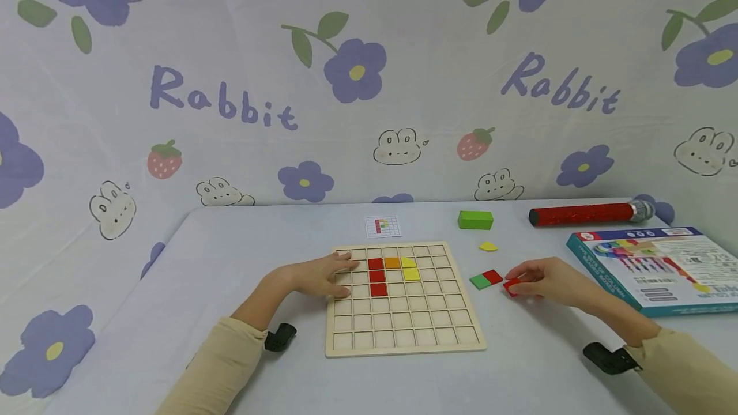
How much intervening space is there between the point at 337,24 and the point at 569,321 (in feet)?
1.964

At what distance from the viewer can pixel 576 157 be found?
2.176ft

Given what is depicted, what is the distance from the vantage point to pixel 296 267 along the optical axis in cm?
42.7

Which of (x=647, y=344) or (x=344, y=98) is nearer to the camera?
(x=647, y=344)

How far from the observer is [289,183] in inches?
26.18

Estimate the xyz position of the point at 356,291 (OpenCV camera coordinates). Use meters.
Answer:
(-0.010, 0.154, 0.490)

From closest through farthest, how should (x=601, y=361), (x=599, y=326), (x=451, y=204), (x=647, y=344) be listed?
(x=647, y=344) → (x=601, y=361) → (x=599, y=326) → (x=451, y=204)

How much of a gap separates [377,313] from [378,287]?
48 mm

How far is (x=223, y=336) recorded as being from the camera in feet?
1.120

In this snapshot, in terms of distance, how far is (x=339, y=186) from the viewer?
2.177 feet

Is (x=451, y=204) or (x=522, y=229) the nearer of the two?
(x=522, y=229)

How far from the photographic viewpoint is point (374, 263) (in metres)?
0.535

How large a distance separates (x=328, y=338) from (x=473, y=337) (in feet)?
0.668

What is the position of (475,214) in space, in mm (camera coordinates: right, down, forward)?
(226, 18, 604)

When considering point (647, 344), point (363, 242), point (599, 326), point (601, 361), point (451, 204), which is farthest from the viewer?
point (451, 204)

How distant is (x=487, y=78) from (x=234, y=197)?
1.937 feet

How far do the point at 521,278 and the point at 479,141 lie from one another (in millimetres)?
304

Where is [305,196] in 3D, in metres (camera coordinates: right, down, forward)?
(-0.132, -0.026, 0.685)

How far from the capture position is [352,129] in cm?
57.4

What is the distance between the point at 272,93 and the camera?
53.2 cm

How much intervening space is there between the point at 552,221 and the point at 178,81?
757 millimetres

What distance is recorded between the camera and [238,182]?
2.200 ft

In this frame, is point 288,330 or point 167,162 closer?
point 288,330
